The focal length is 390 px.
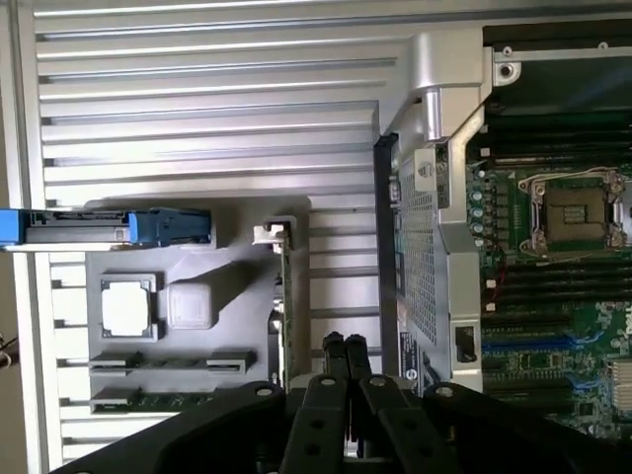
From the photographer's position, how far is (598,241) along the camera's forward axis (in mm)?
352

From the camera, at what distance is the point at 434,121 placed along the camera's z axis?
0.696 feet

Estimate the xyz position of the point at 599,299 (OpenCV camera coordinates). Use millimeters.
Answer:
(263, 54, 355)

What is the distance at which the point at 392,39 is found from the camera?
0.37 m

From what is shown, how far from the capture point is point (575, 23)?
0.20m

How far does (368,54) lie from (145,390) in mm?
387

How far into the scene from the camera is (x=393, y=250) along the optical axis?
35.7 centimetres

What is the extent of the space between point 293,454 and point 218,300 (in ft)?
0.60

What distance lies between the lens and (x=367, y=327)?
0.38m

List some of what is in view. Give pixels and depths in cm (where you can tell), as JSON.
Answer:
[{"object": "grey parts tray", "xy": [233, 286]}, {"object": "square silver processor", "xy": [128, 306], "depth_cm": 35.7}, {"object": "ram", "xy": [173, 400], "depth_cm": 36.4}, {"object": "upright green card", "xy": [281, 296], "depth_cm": 29.6}]

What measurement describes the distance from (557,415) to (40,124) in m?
0.57

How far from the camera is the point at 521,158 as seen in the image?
13.83 inches

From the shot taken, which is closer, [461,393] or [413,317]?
[461,393]

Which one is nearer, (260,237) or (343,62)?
(260,237)

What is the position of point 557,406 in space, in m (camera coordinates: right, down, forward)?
(0.226, 0.154, 0.359)

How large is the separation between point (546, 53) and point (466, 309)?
143 millimetres

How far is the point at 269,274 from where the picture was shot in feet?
1.20

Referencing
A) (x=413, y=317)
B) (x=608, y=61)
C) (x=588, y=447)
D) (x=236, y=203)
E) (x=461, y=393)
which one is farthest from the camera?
(x=236, y=203)
